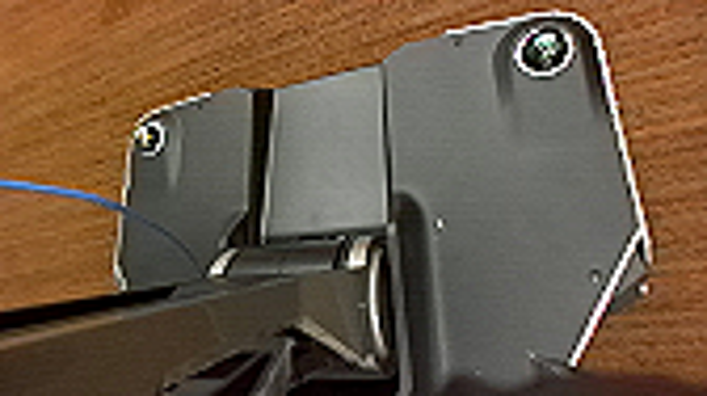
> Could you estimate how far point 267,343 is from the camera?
20 centimetres
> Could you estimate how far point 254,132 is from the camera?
52 centimetres
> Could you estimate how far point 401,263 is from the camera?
40 centimetres
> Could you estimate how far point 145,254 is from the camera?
55 centimetres
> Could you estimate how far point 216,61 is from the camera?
87 centimetres
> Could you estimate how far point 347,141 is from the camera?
50 centimetres
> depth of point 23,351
11 centimetres
